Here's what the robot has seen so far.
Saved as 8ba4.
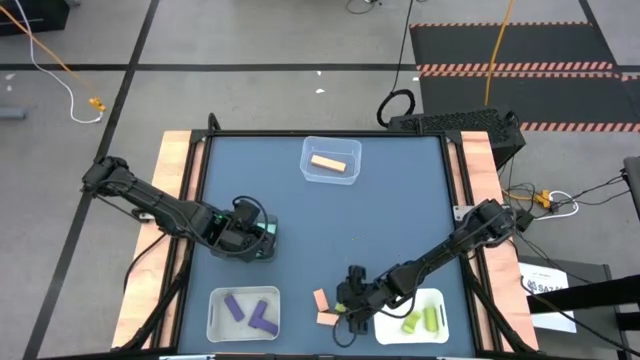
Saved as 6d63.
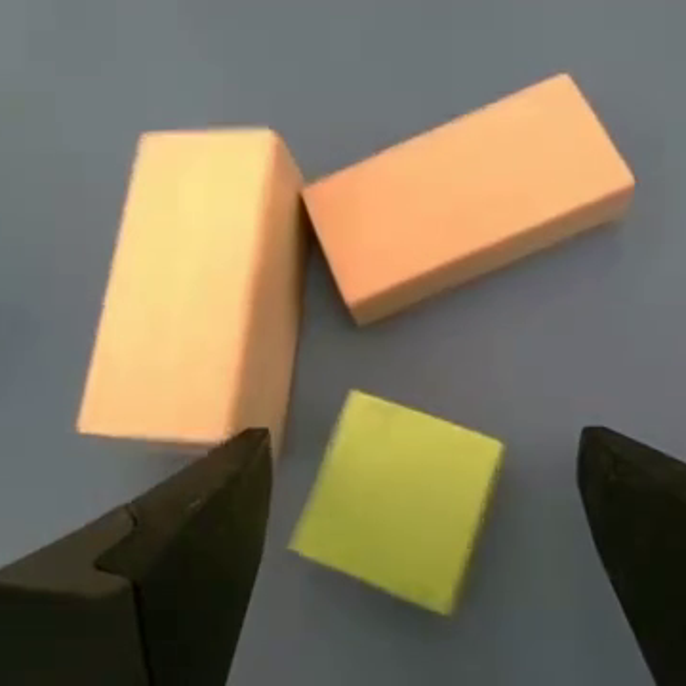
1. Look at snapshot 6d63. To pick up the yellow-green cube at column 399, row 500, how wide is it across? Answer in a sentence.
My estimate is 2.7 cm.
